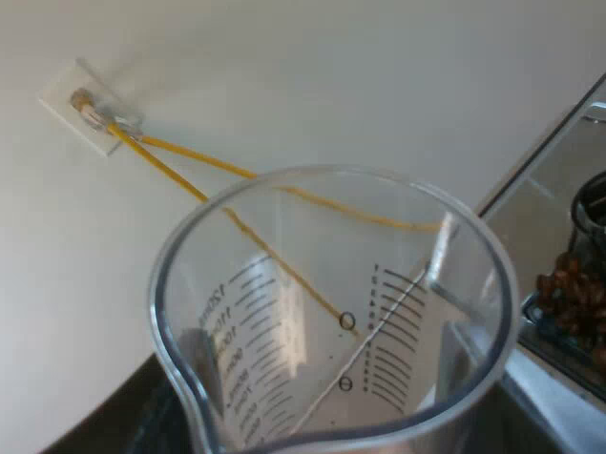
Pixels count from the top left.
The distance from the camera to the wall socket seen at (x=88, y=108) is 0.778 m.
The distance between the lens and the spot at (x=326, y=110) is 0.953 m.
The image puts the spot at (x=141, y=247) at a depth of 0.915 m.
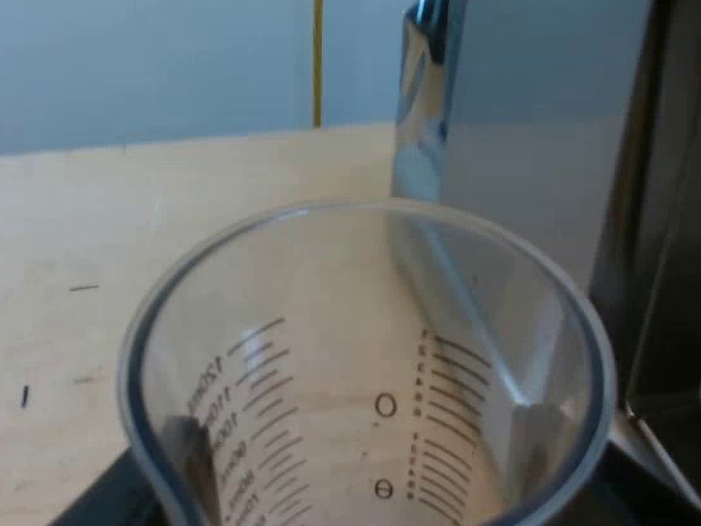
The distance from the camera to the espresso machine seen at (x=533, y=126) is 0.227 m.
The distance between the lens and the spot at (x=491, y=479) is 0.123 m.
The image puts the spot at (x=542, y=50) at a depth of 0.220 m.
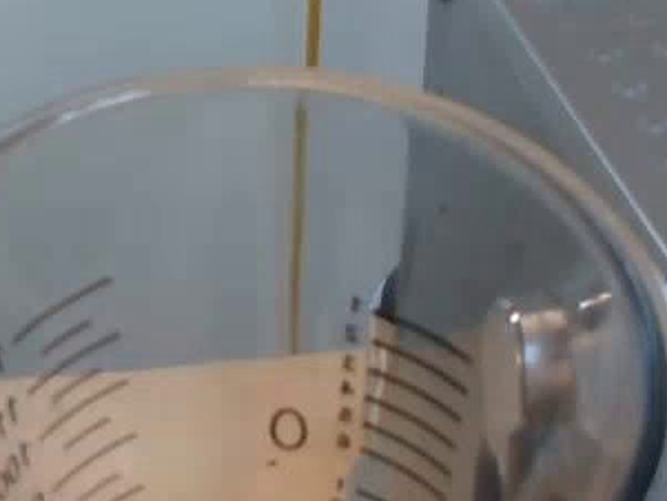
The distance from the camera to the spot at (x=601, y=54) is 0.360 m.
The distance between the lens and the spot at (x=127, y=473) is 0.126 m.
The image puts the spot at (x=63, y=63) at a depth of 1.172 m.
